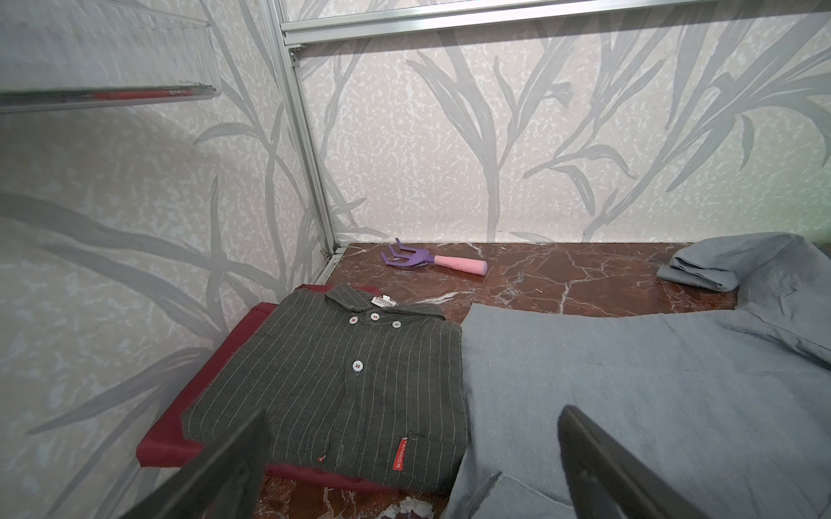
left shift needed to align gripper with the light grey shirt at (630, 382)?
no
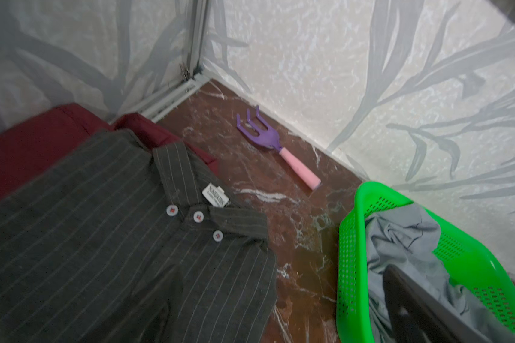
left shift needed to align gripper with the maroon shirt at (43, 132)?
yes
